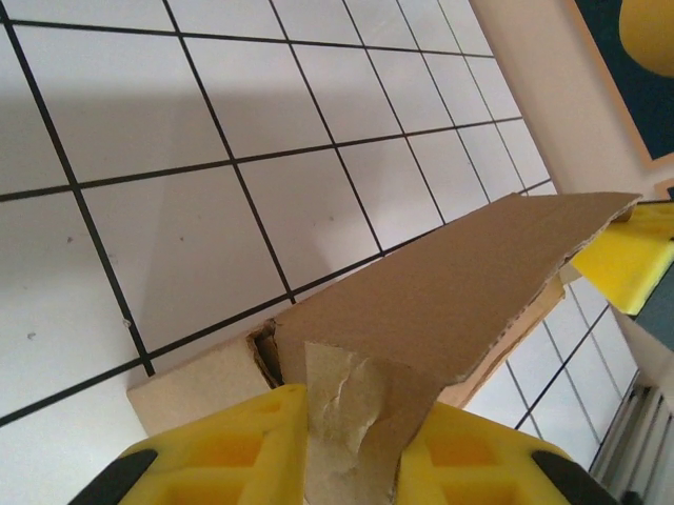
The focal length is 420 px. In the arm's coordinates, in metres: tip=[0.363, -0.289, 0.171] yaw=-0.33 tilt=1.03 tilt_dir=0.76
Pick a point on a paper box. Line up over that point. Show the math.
Paper box: pixel (411, 339)
Where the gripper would land: (341, 406)
Gap right in the picture ≈ 0.001 m
Gap up in the picture ≈ 0.011 m
Picture right, in the arm's axes = (cos(yaw), sin(yaw)) = (cos(-0.33), sin(-0.33)) = (0.946, -0.324)
Picture up, in the arm's axes = (-sin(yaw), cos(yaw)) = (0.324, 0.946)
Move = gap right × picture right + gap up × picture up = 0.001 × (0.946, -0.324) + 0.011 × (0.324, 0.946) = (0.005, 0.010) m
Goal = tip + move = (0.363, -0.289) + (0.005, 0.010) = (0.368, -0.279) m
Distance to move = √(0.005² + 0.010²) = 0.011 m
Already lined up (within 0.02 m)? 0.011 < 0.02, so yes
